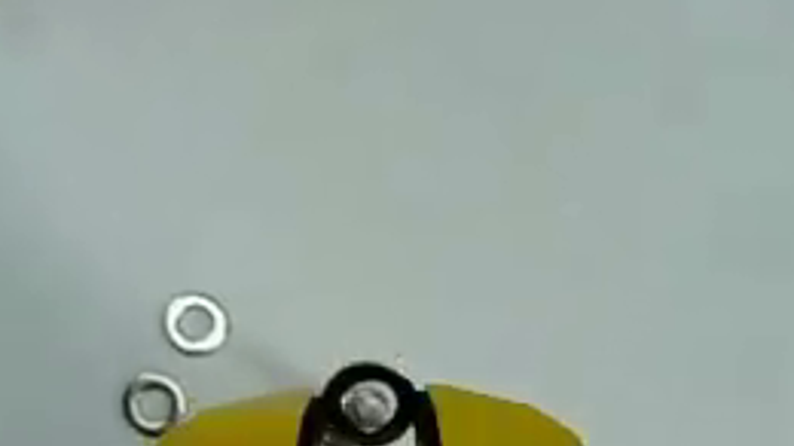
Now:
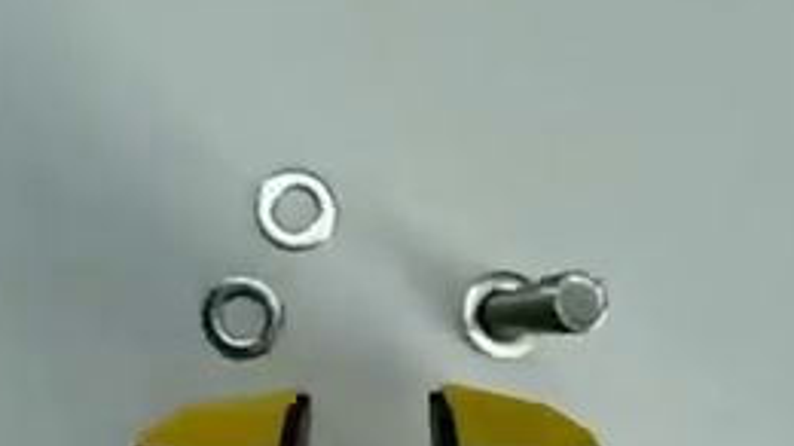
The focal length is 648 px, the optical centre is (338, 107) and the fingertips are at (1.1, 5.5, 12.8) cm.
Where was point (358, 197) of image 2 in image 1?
[245, 315]
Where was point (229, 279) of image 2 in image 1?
[143, 375]
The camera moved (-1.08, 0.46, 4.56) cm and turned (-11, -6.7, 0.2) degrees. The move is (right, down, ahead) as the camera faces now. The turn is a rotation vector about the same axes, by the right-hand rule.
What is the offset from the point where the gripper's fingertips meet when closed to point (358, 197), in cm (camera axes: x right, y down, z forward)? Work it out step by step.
In image 1: (245, 315)
Lens distortion: too large to triangulate
Depth ≈ 15.5 cm
Right of the camera = (x - centre x) × depth / focal length = (358 - 338) × 15.5 / 648 = 0.5 cm
Down from the camera = (y - centre y) × depth / focal length = (197 - 107) × 15.5 / 648 = 2.2 cm
Offset = (right, down, depth) - fingertips = (0.5, 2.2, 15.5) - (1.1, 5.5, 12.8) = (-0.6, -3.3, 2.7) cm
Would closing now pinch that exact spot? no
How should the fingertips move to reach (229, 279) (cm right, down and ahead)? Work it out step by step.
In image 1: (143, 375)
Lens distortion: too large to triangulate
Depth ≈ 14.8 cm
Right of the camera ≈ -2.6 cm
Down from the camera ≈ 4.1 cm
Offset = (right, down, depth) - fingertips = (-2.6, 4.1, 14.8) - (1.1, 5.5, 12.8) = (-3.7, -1.4, 2.0) cm
Would closing now pinch that exact spot? no
